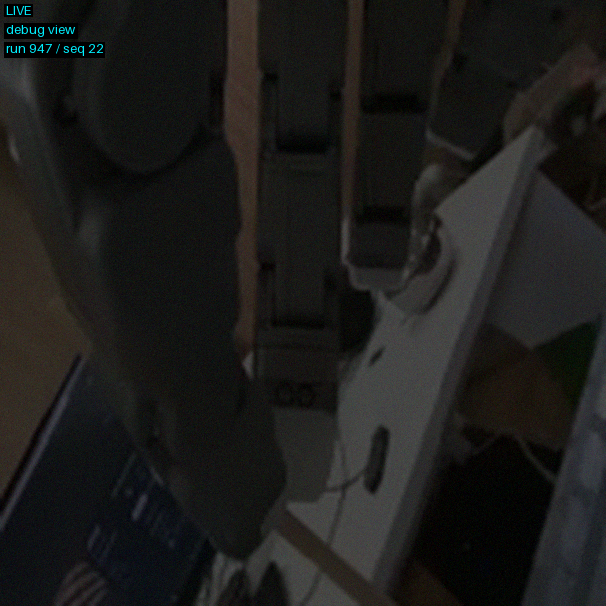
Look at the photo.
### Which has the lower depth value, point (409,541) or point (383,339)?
point (409,541)

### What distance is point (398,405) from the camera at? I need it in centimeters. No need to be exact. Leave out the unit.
64

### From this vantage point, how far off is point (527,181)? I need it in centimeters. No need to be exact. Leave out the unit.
65

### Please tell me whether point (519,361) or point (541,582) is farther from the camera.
point (519,361)

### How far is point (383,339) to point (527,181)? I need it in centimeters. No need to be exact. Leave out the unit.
27

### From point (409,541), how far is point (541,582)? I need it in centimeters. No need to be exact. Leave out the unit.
33

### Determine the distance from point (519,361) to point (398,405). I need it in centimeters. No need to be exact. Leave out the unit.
155

